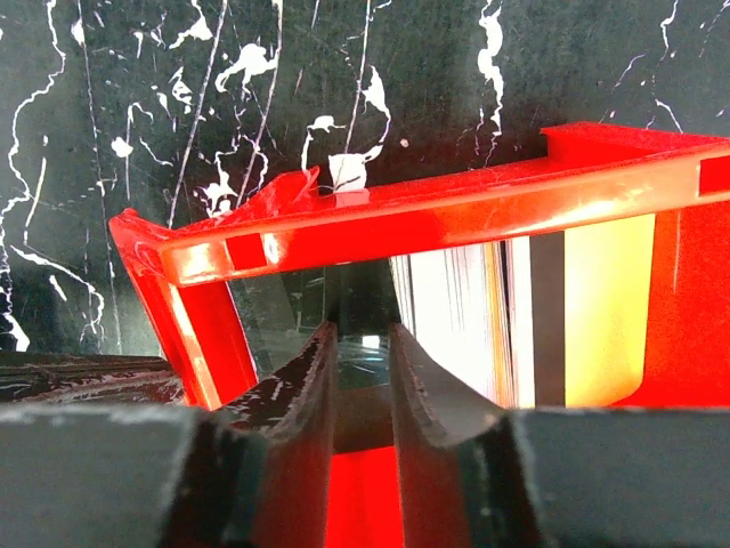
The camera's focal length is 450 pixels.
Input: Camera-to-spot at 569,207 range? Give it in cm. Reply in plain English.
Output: Maybe 8.2 cm.
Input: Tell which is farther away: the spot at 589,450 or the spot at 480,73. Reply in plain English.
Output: The spot at 480,73 is further.
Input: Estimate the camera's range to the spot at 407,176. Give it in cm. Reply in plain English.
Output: Somewhere near 15.9 cm.
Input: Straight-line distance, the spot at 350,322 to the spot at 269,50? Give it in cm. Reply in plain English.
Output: approx 9.5 cm
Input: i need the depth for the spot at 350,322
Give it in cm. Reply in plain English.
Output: About 16.3 cm from the camera.
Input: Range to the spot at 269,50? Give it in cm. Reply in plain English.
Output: Looks like 14.4 cm.
